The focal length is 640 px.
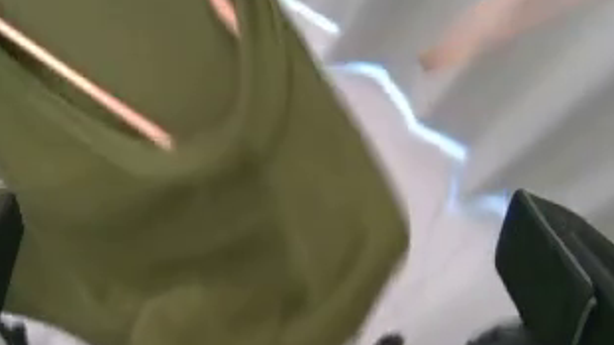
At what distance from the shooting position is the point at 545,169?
129.3 centimetres

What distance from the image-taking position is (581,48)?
3.816ft

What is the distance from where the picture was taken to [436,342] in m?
1.263

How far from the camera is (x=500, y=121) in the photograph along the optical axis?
1370mm

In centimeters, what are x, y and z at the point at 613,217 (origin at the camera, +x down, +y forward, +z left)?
(8.4, 124.5, -54.7)

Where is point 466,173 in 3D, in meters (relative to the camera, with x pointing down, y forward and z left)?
(0.005, 1.441, -0.334)

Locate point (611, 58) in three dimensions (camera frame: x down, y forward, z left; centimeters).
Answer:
(-17.7, 110.6, -47.3)

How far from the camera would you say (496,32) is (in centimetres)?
125.0

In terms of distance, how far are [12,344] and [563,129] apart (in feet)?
3.339

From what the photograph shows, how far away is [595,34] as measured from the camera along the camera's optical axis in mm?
1132

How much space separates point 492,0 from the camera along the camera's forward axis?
1233 mm

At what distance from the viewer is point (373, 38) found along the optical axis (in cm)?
144.8

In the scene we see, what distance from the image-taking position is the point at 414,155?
4.810 feet
